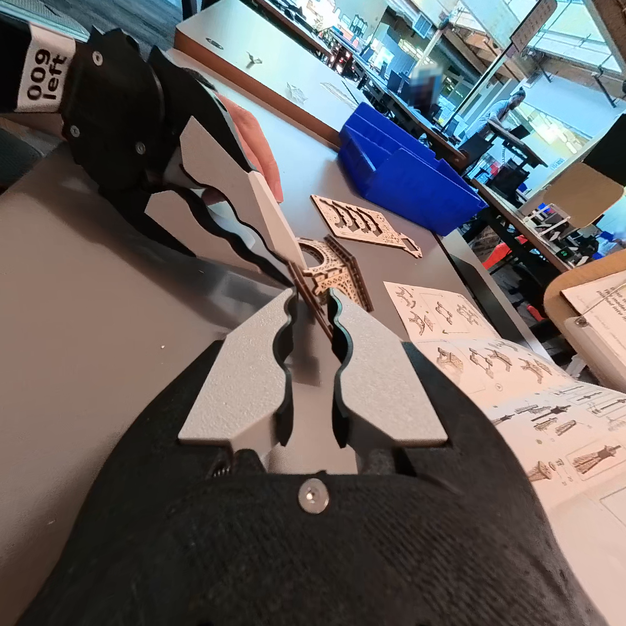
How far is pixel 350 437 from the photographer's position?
2.87 inches

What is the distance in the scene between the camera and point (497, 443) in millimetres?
62

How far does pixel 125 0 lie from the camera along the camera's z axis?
8.844 feet

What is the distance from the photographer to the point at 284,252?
0.519 feet

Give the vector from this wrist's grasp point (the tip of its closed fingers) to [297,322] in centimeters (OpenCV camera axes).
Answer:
(-1.4, 2.3, 7.7)

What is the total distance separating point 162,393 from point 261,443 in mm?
32

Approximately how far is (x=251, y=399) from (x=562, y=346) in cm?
235.8

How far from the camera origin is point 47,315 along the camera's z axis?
14.0cm

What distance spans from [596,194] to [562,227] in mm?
314

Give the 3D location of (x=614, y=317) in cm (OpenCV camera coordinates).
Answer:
(34.1, 0.5, 29.8)

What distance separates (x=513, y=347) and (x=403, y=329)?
151mm

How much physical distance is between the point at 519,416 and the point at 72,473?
0.33 m

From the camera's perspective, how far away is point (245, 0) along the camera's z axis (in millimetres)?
2099

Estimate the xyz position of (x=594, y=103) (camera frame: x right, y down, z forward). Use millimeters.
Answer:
(5213, -3883, 4869)

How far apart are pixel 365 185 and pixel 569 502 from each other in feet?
1.61

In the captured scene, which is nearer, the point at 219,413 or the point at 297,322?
the point at 219,413

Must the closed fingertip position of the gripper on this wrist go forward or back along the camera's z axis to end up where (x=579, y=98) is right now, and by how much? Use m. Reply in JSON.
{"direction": "forward", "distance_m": 4.829}

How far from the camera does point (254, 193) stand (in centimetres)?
14.7

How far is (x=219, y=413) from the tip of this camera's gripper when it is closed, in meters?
0.10

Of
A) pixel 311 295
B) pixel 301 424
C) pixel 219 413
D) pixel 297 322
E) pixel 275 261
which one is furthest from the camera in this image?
pixel 275 261

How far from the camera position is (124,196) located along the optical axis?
16.4cm

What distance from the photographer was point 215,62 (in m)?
0.51

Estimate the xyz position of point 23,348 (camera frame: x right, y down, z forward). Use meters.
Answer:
(-0.140, 0.017, 0.127)

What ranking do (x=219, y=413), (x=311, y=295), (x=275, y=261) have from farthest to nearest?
1. (x=275, y=261)
2. (x=311, y=295)
3. (x=219, y=413)

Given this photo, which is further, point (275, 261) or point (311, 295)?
point (275, 261)

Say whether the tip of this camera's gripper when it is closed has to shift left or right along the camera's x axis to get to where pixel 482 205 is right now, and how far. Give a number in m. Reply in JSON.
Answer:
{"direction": "right", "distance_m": 0.368}

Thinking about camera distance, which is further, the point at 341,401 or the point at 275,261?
the point at 275,261
